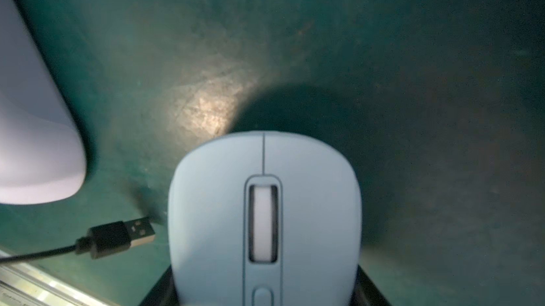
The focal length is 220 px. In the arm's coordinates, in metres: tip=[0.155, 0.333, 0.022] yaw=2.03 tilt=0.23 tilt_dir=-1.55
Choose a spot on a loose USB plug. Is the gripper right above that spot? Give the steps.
Loose USB plug: at (135, 229)
Spot straight below the gripper: (269, 264)
Error right in the picture ≈ -0.063 m
Error up in the picture ≈ 0.006 m
Picture right, in the arm's axes = (cos(yaw), sin(yaw)) = (cos(2.03), sin(2.03)) = (-0.443, 0.896)
Picture up, in the arm's axes = (-sin(yaw), cos(yaw)) = (-0.896, -0.443)
Move = error right × picture right + error up × picture up = -0.063 × (-0.443, 0.896) + 0.006 × (-0.896, -0.443) = (0.023, -0.059) m
New position = tip + move = (0.155, 0.333) + (0.023, -0.059) = (0.178, 0.274) m
Length of the move = √(0.023² + (-0.059)²) = 0.063 m
Lined up (within 0.02 m)? 0.063 ≥ 0.02, so no
